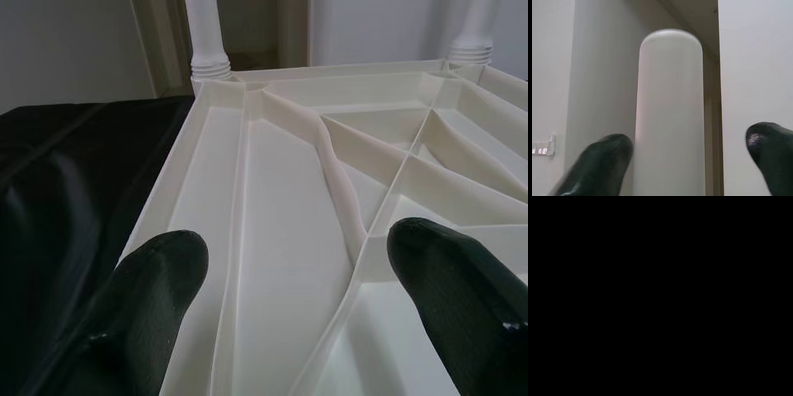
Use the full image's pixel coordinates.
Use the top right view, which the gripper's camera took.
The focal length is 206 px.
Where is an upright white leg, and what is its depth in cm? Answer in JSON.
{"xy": [670, 128], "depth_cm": 9.0}
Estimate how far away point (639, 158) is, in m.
0.099
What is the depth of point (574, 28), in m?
0.833
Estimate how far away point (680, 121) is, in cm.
9.1
